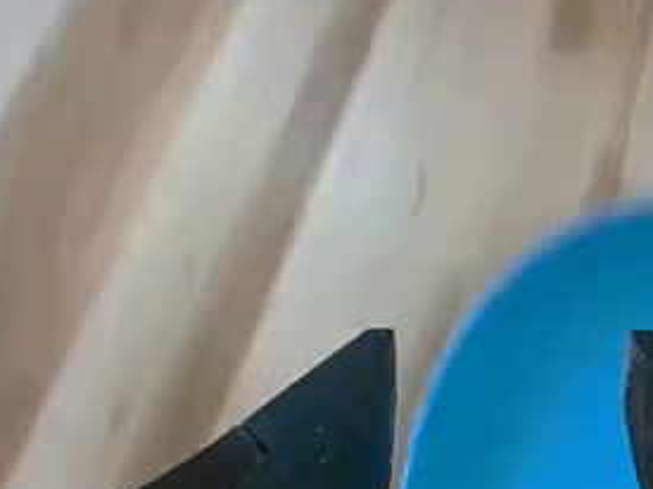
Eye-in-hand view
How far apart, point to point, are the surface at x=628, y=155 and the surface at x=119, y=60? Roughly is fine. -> roughly 0.18 metres
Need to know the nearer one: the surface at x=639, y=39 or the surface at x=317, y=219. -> the surface at x=317, y=219
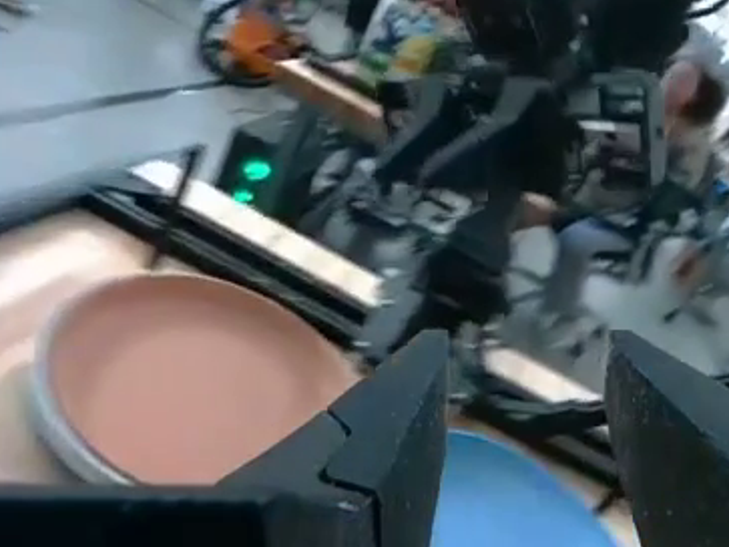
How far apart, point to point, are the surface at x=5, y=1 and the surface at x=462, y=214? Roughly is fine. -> roughly 3.97 metres
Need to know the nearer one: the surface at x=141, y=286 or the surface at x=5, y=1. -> the surface at x=141, y=286
